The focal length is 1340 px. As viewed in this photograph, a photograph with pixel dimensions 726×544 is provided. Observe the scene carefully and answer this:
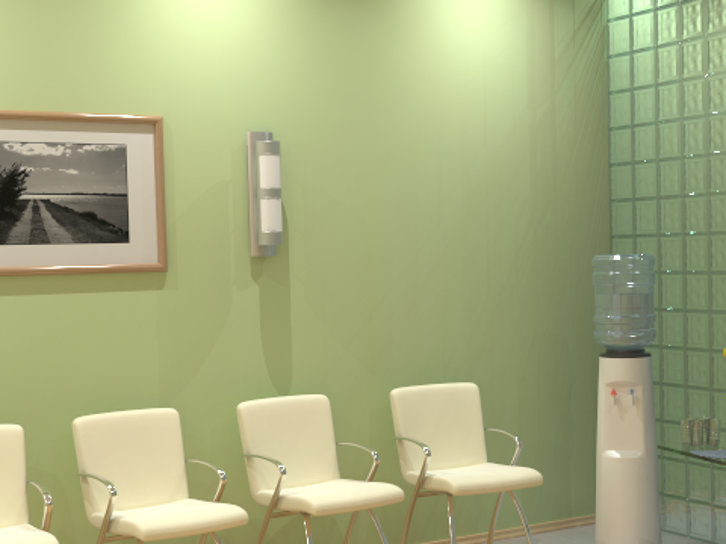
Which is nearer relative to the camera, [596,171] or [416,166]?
[416,166]

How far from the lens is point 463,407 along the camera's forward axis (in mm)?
6658

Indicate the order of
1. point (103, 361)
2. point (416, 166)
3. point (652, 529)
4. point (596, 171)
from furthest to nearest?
point (596, 171) > point (416, 166) > point (652, 529) > point (103, 361)

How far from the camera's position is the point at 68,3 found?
5.88 meters

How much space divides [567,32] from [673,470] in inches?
96.2

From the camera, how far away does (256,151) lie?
623 cm

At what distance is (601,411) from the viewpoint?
644cm

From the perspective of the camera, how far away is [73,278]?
588 cm

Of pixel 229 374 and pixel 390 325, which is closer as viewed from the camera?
pixel 229 374

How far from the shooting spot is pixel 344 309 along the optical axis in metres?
6.59

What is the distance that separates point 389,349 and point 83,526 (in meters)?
1.74

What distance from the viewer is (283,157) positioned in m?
6.42

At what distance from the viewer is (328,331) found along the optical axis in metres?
6.54

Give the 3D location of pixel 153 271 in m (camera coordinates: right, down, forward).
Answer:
(-0.94, 0.00, 6.06)

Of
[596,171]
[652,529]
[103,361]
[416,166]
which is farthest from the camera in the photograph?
[596,171]

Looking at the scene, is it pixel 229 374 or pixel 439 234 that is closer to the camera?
pixel 229 374

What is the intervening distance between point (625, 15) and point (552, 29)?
42cm

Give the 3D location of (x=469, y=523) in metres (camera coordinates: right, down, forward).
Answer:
(0.56, 1.32, 6.98)

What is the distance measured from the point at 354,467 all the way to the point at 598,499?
120 centimetres

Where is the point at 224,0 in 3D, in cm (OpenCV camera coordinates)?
(-63, -125, 626)

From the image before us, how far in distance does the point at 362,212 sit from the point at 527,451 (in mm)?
1631

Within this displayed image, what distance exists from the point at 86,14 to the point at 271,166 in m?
1.05

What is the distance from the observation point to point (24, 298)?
5772mm
